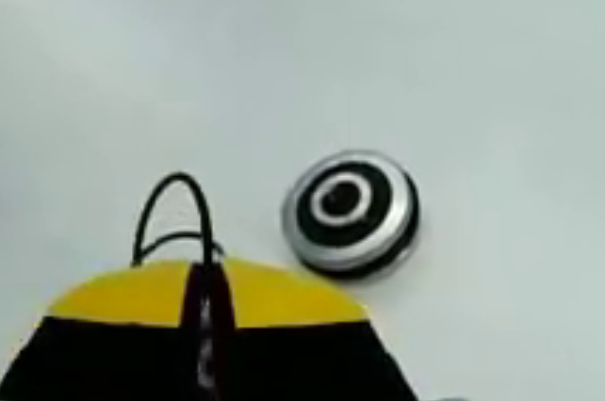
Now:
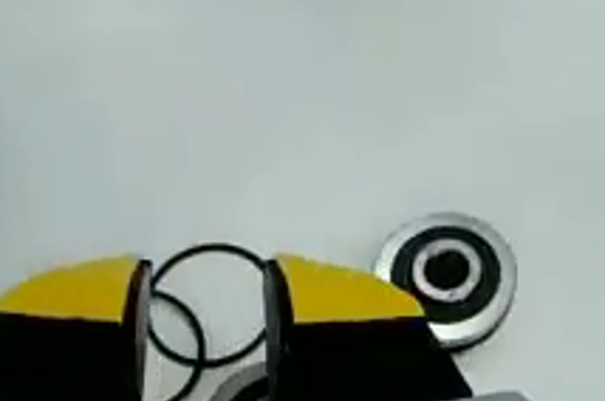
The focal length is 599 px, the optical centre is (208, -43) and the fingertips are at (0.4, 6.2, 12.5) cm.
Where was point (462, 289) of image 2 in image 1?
[355, 212]
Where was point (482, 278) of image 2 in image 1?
[373, 199]
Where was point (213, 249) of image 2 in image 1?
[185, 236]
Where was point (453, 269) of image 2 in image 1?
[346, 197]
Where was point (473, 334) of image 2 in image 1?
[371, 252]
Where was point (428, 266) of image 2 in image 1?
[324, 201]
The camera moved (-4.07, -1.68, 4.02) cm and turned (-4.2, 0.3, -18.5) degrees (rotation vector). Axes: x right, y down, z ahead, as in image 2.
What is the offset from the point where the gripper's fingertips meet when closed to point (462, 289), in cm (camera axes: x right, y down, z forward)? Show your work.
Same point in image 1: (355, 212)
Lens distortion: too large to triangulate
Estimated depth ~ 13.1 cm
Right of the camera ~ 6.7 cm
Down from the camera ~ 8.8 cm
Offset = (right, down, depth) - fingertips = (6.7, 8.8, 13.1) - (0.4, 6.2, 12.5) = (6.3, 2.6, 0.6) cm
If I closed now, would that point be between the fingertips? no
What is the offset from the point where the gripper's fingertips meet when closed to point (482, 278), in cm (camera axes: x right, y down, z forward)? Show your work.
Same point in image 1: (373, 199)
Lens distortion: too large to triangulate
Estimated depth ~ 13.3 cm
Right of the camera ~ 7.4 cm
Down from the camera ~ 8.7 cm
Offset = (right, down, depth) - fingertips = (7.4, 8.7, 13.3) - (0.4, 6.2, 12.5) = (7.0, 2.5, 0.8) cm
If I closed now, would that point be between the fingertips? no
